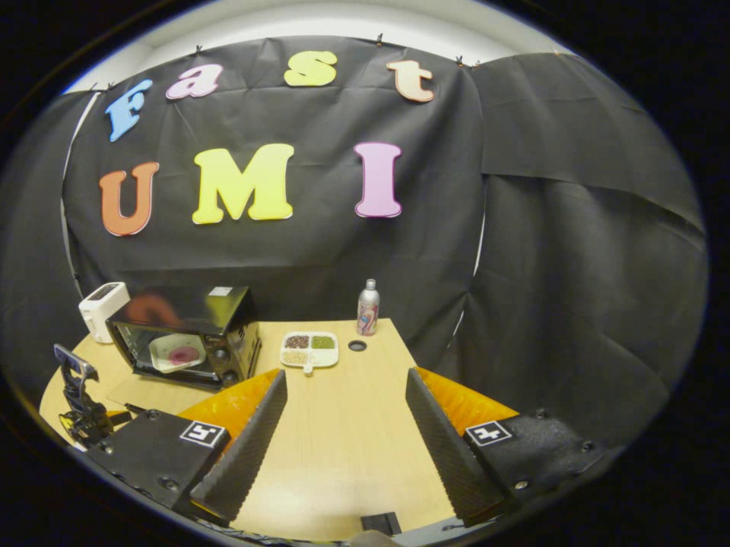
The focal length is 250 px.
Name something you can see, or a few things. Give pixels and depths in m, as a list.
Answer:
- wooden table (350,425): 0.400 m

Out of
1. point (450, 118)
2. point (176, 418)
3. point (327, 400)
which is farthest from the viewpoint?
point (450, 118)

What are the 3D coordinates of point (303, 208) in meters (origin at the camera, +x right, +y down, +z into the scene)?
(-0.201, -0.246, 0.760)

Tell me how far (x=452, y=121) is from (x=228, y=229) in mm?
995

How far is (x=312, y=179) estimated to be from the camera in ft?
2.428

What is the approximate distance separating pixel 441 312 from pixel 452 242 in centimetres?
34.9

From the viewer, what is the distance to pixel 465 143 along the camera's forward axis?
796mm

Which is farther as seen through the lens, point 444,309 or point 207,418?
point 444,309

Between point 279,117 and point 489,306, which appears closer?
point 279,117

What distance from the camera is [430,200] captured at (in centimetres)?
84.9

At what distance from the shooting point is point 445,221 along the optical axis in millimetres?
887

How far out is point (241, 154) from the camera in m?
0.649

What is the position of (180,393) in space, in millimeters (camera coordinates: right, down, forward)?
(-431, 328, 381)

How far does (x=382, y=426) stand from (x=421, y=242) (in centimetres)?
71.3

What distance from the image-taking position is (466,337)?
3.303 feet

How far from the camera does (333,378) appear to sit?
0.536 m

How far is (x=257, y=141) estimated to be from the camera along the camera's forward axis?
64.9 cm

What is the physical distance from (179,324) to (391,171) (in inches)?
31.97
